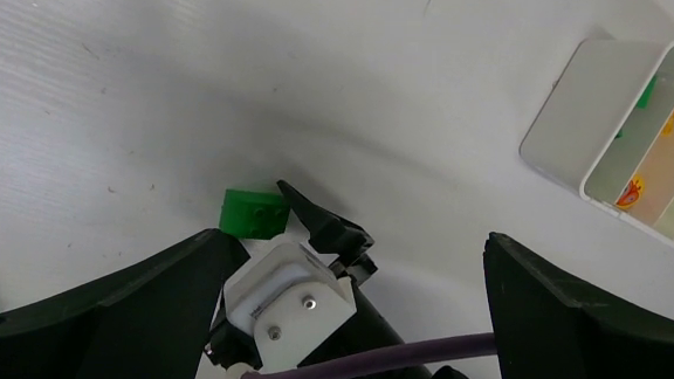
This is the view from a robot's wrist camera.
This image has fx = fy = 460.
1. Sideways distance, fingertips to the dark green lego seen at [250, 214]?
Approximately 3.2 in to the left.
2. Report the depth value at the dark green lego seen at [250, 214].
Maybe 13.6 in.
